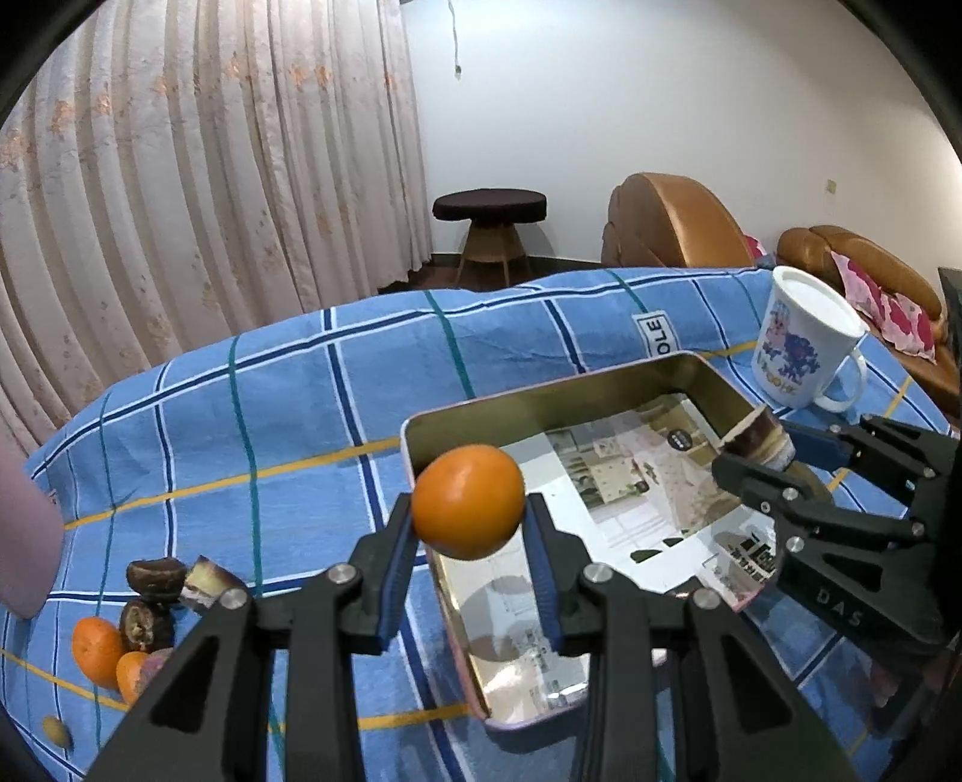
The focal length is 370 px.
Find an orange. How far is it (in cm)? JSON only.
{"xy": [468, 509], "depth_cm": 9.8}
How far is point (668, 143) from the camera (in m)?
1.527
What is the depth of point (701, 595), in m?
0.063
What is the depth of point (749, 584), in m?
0.131
